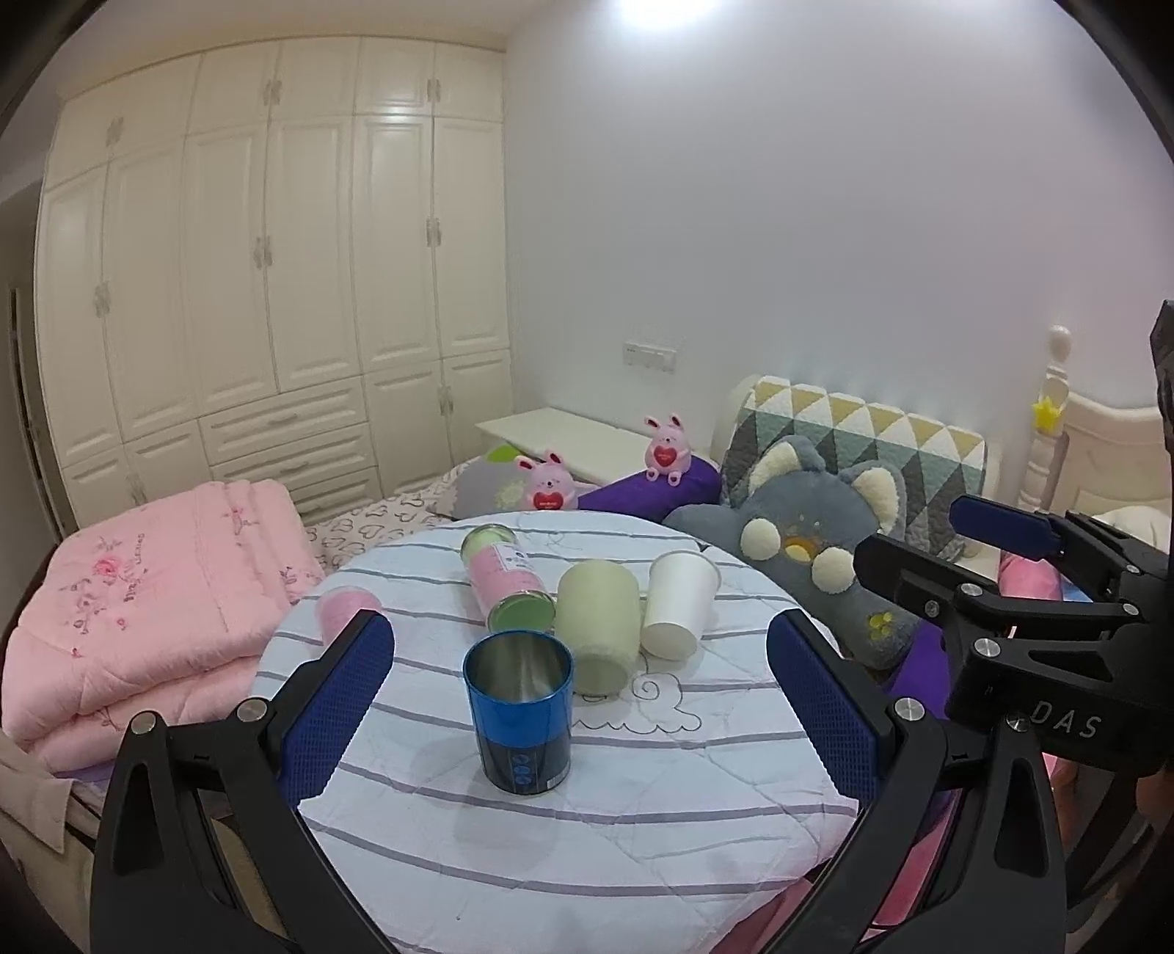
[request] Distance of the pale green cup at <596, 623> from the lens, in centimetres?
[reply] 34.7 cm
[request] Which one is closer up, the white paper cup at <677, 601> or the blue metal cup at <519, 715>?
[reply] The blue metal cup
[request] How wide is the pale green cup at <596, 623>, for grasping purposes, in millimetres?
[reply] 71 mm
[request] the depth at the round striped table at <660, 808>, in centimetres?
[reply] 24.4 cm
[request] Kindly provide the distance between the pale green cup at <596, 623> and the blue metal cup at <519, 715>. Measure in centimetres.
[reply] 13.2 cm
